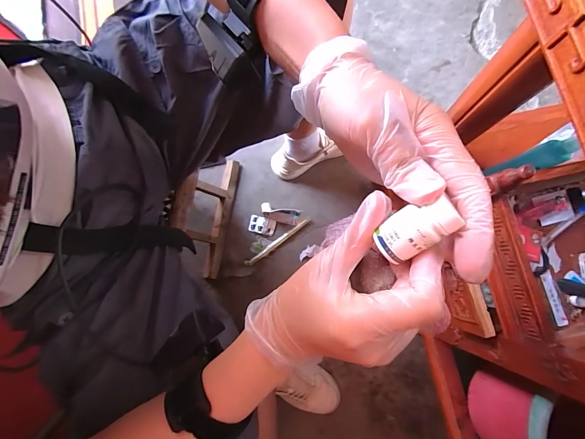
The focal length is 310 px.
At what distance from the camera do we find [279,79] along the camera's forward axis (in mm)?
444

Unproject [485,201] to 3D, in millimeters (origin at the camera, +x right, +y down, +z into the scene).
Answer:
(102, -10, 165)

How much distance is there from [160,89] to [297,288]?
0.379 metres

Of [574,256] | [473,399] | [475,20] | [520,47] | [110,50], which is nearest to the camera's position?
[520,47]

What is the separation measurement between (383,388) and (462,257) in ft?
2.603

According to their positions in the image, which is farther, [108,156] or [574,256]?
[574,256]

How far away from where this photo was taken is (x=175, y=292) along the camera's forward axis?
1.585ft

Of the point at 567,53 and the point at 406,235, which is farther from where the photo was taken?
the point at 567,53

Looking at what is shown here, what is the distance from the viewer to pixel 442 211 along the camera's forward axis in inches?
6.60

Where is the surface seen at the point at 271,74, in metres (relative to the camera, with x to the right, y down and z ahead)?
(-0.030, -0.203, 0.435)

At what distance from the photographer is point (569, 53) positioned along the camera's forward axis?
0.229 m

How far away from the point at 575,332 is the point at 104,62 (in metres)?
0.751

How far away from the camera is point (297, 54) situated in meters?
0.232

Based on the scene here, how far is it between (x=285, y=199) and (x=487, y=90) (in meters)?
0.556

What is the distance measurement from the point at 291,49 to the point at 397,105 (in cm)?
10.1

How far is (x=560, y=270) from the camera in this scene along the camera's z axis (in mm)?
459

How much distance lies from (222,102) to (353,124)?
1.084ft

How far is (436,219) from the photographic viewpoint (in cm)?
16.8

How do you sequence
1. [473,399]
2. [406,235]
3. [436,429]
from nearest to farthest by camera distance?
[406,235]
[473,399]
[436,429]

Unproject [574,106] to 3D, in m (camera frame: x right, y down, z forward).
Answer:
(0.213, -0.085, 0.234)

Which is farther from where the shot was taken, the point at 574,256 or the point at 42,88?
the point at 574,256

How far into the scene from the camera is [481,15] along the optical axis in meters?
1.015

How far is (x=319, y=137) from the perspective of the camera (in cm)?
78.0
